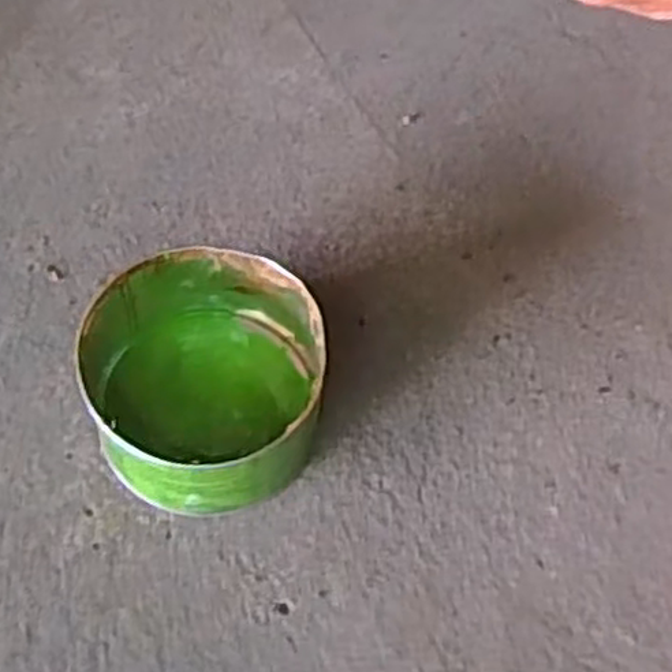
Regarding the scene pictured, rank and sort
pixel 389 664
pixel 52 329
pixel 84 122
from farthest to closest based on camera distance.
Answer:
1. pixel 84 122
2. pixel 52 329
3. pixel 389 664

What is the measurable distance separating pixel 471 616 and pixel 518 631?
2.0cm

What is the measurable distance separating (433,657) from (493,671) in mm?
25

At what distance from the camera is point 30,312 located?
47.0cm

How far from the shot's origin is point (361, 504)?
43.4 cm

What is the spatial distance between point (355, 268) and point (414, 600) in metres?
0.17

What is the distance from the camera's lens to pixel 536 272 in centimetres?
49.8

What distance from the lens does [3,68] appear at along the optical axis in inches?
21.38

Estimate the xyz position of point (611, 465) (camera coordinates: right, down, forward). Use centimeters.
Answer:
(12.6, 5.9, 45.1)

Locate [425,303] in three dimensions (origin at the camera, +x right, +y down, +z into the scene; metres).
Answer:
(0.044, -0.016, 0.485)

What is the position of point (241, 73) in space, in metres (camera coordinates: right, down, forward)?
(-0.054, -0.149, 0.550)

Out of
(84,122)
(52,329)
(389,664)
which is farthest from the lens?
(84,122)

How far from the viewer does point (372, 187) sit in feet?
1.70

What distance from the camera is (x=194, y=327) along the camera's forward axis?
464mm

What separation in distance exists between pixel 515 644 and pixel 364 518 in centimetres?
8.1

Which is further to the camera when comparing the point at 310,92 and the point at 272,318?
the point at 310,92

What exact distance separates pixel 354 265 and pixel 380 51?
0.15 meters

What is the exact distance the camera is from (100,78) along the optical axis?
0.54 meters

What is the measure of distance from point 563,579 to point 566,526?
0.02 metres

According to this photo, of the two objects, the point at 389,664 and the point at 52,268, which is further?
the point at 52,268

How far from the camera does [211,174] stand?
0.52m

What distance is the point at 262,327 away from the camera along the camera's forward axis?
0.47 metres

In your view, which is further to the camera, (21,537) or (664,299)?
(664,299)
